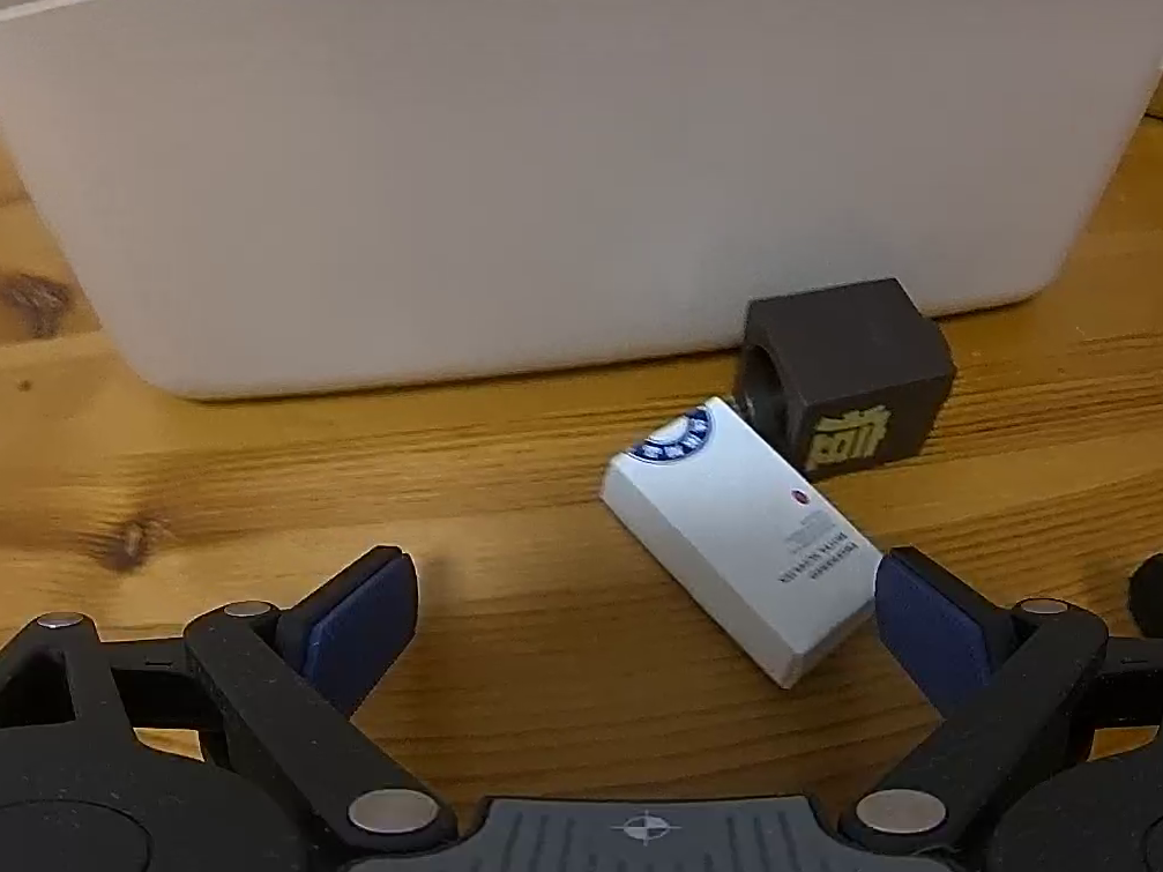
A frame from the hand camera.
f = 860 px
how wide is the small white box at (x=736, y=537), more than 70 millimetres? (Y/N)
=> N.
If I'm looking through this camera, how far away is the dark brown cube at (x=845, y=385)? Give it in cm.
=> The camera is 18.0 centimetres from the dark brown cube at (x=845, y=385).
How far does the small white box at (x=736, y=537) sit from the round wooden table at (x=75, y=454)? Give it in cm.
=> I'd say 17.2 centimetres.
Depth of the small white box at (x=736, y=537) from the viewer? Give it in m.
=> The small white box at (x=736, y=537) sits about 0.171 metres away.
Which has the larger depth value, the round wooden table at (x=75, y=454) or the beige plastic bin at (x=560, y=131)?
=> The round wooden table sits farther back.
